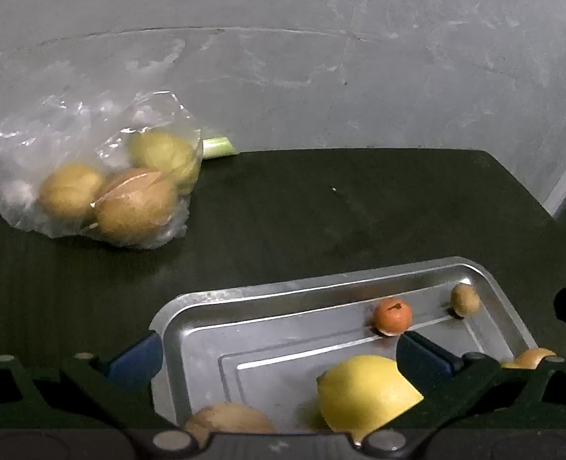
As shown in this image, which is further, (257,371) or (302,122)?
(302,122)

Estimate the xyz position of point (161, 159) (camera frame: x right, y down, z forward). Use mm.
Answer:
(-106, -62, 299)

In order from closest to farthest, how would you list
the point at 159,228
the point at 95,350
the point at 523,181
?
the point at 95,350
the point at 159,228
the point at 523,181

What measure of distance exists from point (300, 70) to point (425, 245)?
22.4 cm

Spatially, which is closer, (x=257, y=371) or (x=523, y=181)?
(x=257, y=371)

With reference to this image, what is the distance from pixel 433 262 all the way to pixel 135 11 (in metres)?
0.352

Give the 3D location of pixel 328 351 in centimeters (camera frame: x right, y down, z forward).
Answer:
(3.3, 8.7, 24.7)

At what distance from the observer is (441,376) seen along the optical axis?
0.306 ft

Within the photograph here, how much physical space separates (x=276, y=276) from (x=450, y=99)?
1.206 feet

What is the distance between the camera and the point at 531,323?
29.6 centimetres

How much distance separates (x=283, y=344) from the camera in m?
0.246

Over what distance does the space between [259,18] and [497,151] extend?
501 mm

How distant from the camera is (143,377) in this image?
0.109 metres

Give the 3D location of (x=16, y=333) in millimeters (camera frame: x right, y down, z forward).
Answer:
(-197, 75, 204)

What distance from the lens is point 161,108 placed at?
0.334 meters

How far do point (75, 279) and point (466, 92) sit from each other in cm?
53.0

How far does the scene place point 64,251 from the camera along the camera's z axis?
0.265 meters

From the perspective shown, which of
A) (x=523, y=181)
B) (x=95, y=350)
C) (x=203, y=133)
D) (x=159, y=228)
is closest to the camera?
(x=95, y=350)

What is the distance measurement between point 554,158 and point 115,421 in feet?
3.088

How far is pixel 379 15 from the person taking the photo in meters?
0.334

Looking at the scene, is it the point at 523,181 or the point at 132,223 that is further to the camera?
the point at 523,181

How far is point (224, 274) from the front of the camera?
28.4 cm

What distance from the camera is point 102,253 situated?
27.2 centimetres
